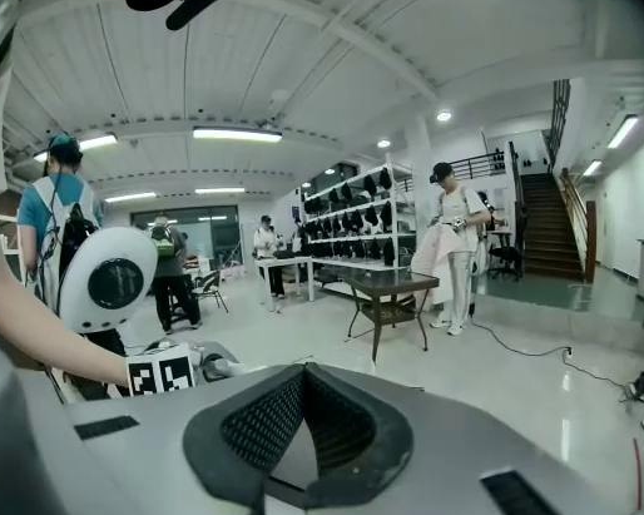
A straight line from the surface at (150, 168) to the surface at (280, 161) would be 8.9 ft long.
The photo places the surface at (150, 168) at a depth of 9.1 ft.
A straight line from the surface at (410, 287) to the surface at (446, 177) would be 3.7 ft long.
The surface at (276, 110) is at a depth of 7.3 ft.
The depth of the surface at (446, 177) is 5.1 ft.
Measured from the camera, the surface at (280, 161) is 12.7 ft away.
